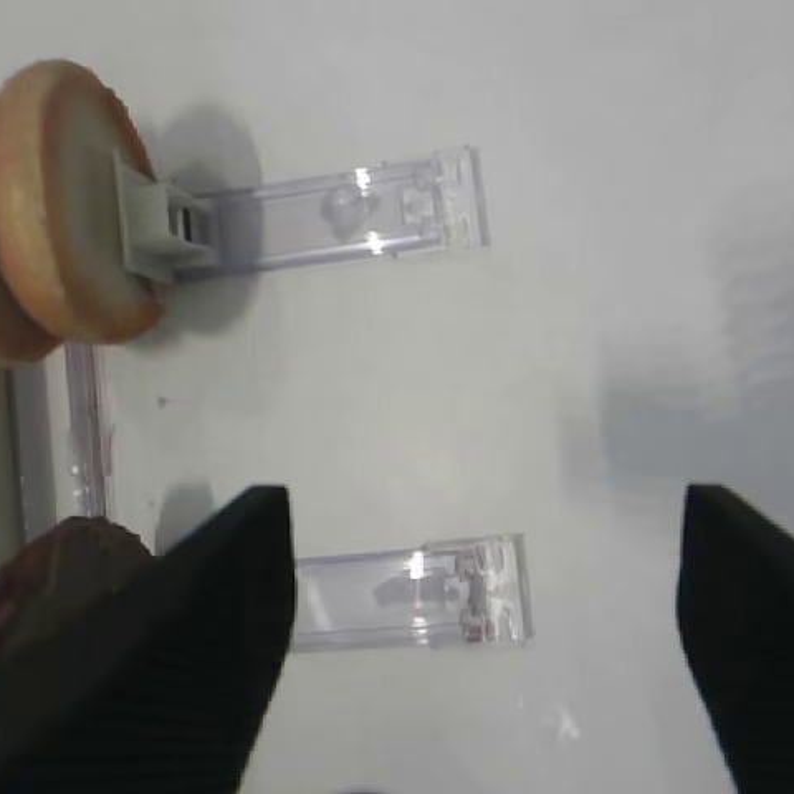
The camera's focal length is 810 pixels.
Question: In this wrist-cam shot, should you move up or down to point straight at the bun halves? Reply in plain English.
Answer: The gripper, to aim squarely at the bun halves, must move in the image up.

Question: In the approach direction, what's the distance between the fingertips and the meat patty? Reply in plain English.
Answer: The meat patty lies ahead of the gripper tips, along the gripper axis, by 109 millimetres.

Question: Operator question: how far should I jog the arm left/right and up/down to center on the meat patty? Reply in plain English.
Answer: The end effector points straight at the meat patty after shifting 134 millimetres left and 86 millimetres down.

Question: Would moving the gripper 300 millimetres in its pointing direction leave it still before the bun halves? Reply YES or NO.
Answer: NO.

